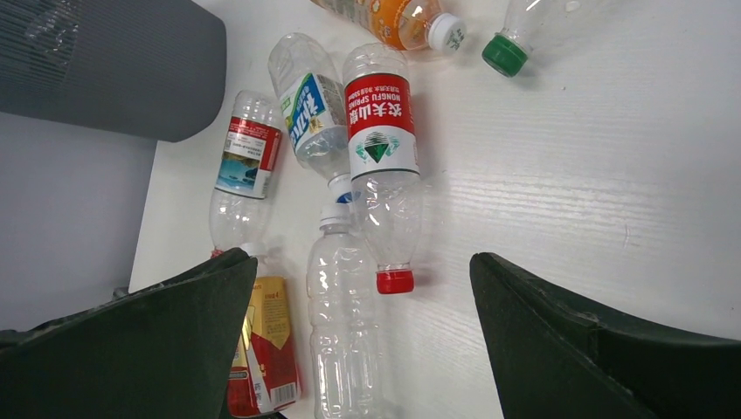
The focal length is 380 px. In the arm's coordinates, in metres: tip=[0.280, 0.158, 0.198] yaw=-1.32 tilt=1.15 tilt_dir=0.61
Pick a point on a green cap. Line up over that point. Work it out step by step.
Green cap: at (502, 54)
Spot straight below the gripper: (511, 260)
Error right in the image ≈ 0.015 m (as if seen from straight overhead; perspective puts the point's pixel left of the landing spot)
Error up in the image ≈ 0.151 m
Image right, in the arm's axes = (cos(yaw), sin(yaw)) = (cos(-1.32), sin(-1.32)) = (0.248, -0.969)
Image up, in the arm's axes = (-sin(yaw), cos(yaw)) = (0.969, 0.248)
Move = error right × image right + error up × image up = 0.015 × (0.248, -0.969) + 0.151 × (0.969, 0.248) = (0.150, 0.023) m
Goal = tip + move = (0.280, 0.158) + (0.150, 0.023) = (0.430, 0.181) m
Distance to move = √(0.150² + 0.023²) = 0.152 m
Lined up already (within 0.02 m)? 0.152 ≥ 0.02, so no
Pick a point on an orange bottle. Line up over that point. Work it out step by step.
Orange bottle: at (410, 24)
Spot straight below the gripper: (511, 260)
Error right in the image ≈ -0.060 m
Error up in the image ≈ 0.204 m
Image right, in the arm's axes = (cos(yaw), sin(yaw)) = (cos(-1.32), sin(-1.32)) = (0.248, -0.969)
Image up, in the arm's axes = (-sin(yaw), cos(yaw)) = (0.969, 0.248)
Move = error right × image right + error up × image up = -0.060 × (0.248, -0.969) + 0.204 × (0.969, 0.248) = (0.183, 0.109) m
Goal = tip + move = (0.280, 0.158) + (0.183, 0.109) = (0.463, 0.267) m
Distance to move = √(0.183² + 0.109²) = 0.213 m
Lined up already (within 0.02 m)? 0.213 ≥ 0.02, so no
